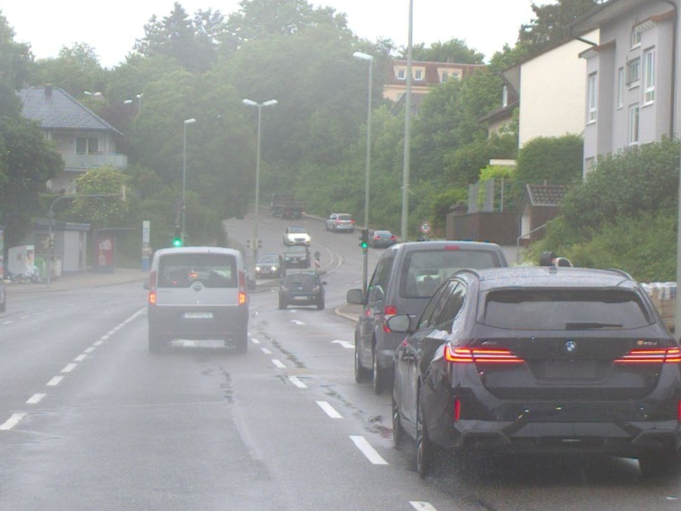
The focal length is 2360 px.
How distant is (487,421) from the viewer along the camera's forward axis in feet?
52.0

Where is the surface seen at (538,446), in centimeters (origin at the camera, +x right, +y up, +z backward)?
(131, -126, -1572)

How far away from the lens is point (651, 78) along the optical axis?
74902mm

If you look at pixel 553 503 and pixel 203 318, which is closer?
pixel 553 503

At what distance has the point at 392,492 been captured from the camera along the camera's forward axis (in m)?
16.1

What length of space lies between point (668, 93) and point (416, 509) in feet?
183

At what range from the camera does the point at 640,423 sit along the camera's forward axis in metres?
15.7

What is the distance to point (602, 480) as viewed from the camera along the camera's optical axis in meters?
15.8

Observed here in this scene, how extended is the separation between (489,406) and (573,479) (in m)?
0.84

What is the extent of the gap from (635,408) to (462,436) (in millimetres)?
1150

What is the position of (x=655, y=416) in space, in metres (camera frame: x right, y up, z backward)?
(2.09, -1.06, -15.81)

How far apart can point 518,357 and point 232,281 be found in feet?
82.5

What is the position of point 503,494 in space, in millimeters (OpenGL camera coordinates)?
(1086, -1578, -15796)

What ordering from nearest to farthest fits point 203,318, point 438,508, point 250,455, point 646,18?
point 438,508 → point 250,455 → point 203,318 → point 646,18

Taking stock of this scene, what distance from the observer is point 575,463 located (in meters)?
15.8

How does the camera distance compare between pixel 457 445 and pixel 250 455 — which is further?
pixel 250 455

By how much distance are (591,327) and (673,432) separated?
2.89ft

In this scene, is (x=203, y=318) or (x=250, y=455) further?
(x=203, y=318)

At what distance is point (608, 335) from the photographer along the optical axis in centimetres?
1586

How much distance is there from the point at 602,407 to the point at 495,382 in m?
0.72

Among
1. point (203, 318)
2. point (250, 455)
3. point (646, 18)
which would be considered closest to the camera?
point (250, 455)

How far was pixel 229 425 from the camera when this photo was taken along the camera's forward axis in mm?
22706

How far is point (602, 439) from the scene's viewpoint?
51.7 feet
